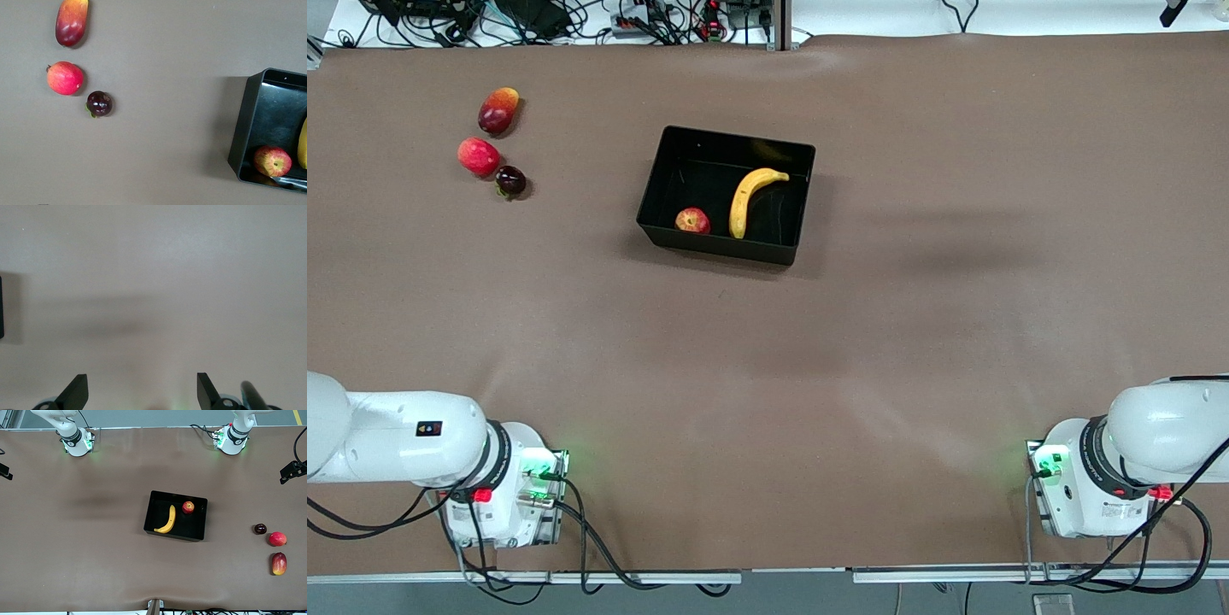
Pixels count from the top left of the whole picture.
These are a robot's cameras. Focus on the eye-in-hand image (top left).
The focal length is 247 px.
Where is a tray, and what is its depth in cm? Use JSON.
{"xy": [269, 112], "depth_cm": 60.0}
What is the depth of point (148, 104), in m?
0.61
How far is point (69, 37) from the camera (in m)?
0.55
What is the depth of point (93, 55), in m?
0.60
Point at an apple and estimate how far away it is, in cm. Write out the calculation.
Location: (271, 161)
Edge pixels: (272, 146), (272, 177)
Span in the image = 177 - 146 = 31 px
Physical span ≈ 6.9 cm
Distance from the camera = focal length * physical span / span in the image = 247 * 6.9 / 31 = 55.0 cm
